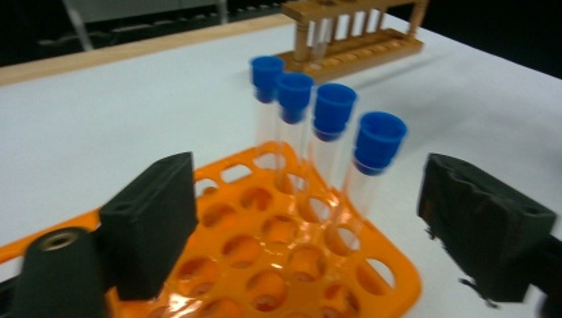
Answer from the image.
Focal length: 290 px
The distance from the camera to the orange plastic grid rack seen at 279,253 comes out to 13.7 cm.
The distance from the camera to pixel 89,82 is 32.4 cm.
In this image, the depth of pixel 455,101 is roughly 33.9 cm.
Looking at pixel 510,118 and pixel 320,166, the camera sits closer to pixel 320,166.
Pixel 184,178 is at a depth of 8.2 cm.
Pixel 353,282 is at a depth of 12.9 cm.
